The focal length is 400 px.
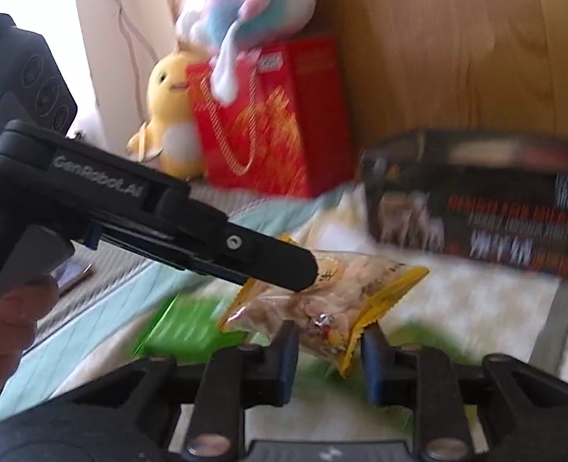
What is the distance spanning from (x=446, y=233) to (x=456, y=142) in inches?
4.69

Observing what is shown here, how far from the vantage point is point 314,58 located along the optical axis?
455 millimetres

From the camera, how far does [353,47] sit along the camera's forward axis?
1.546ft

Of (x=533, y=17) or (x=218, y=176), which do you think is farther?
(x=218, y=176)

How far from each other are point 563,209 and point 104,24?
914mm

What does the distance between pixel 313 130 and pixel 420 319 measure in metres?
0.30

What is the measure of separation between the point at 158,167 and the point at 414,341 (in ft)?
1.41

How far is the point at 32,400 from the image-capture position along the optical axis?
247 mm

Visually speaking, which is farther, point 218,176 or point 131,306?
point 218,176

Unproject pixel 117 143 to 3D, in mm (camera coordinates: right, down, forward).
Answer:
(-383, -197, 852)

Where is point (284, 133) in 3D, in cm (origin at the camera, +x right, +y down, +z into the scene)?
(0.0, -11.7, 47.6)

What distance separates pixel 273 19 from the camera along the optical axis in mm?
416

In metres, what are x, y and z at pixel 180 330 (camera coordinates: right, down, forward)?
(-0.072, 0.067, 0.264)

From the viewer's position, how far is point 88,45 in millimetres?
750

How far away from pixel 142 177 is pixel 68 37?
891mm

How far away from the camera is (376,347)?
0.10 m

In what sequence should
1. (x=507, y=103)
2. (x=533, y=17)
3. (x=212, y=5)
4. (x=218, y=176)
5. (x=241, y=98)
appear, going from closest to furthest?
(x=533, y=17) < (x=507, y=103) < (x=212, y=5) < (x=241, y=98) < (x=218, y=176)

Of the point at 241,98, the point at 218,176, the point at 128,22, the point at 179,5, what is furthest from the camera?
the point at 128,22

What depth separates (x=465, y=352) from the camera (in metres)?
0.21

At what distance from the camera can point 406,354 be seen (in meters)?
0.09

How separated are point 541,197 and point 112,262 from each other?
0.43 meters

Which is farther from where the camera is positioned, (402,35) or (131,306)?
(402,35)

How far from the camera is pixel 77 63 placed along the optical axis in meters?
0.78
